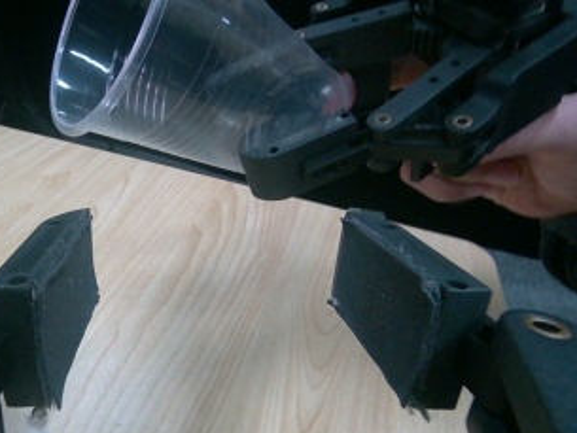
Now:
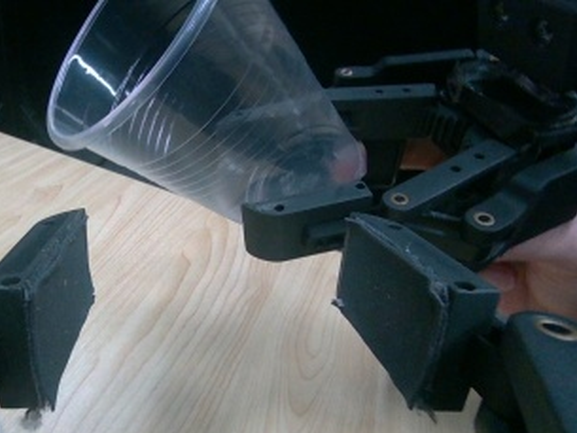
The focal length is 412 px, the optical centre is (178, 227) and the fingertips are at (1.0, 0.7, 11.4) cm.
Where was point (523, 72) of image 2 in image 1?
out of view
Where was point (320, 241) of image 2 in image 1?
[317, 172]
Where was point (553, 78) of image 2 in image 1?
out of view
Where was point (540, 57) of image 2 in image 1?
out of view
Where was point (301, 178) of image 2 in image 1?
[294, 118]
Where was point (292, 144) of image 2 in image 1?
[279, 89]
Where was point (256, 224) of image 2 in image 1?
[255, 167]
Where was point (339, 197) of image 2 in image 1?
[326, 130]
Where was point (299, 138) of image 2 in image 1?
[286, 82]
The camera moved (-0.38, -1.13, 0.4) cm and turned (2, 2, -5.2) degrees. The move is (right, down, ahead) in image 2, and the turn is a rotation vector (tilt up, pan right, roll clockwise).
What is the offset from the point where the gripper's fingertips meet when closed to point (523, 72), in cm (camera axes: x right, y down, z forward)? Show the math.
Match in image 1: out of view, so can't triangulate
Estimated depth ~ 14.4 cm
Right of the camera ~ 12.2 cm
Down from the camera ~ -5.5 cm
From the fingertips = (right, down, depth) - fingertips = (12.2, -5.5, 14.4) - (1.0, 0.7, 11.4) = (11.2, -6.2, 3.0) cm
Between the fingers? no
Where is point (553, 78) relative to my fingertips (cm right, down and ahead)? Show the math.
Match in image 1: out of view, so can't triangulate
Estimated depth ~ 13.4 cm
Right of the camera = (x - centre x) * depth / focal length = (553 - 178) * 13.4 / 412 = 12.2 cm
Down from the camera = (y - centre y) * depth / focal length = (78 - 227) * 13.4 / 412 = -4.8 cm
From the fingertips = (right, down, depth) - fingertips = (12.2, -4.8, 13.4) - (1.0, 0.7, 11.4) = (11.2, -5.5, 2.0) cm
Between the fingers? no
